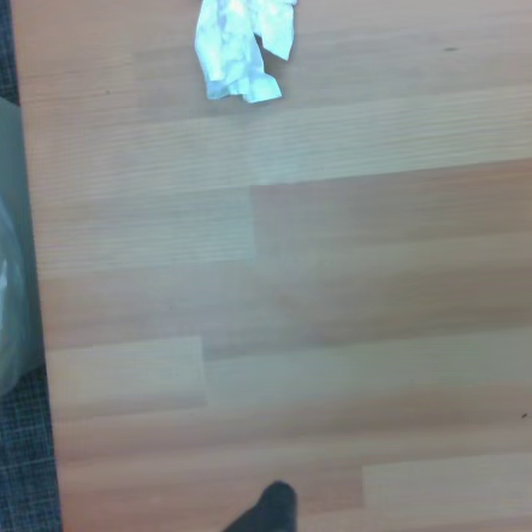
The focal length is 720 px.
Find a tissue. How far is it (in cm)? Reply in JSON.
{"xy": [242, 28], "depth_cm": 42.2}
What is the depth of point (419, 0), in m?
0.431
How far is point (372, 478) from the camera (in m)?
0.428
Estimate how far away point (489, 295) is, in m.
0.430
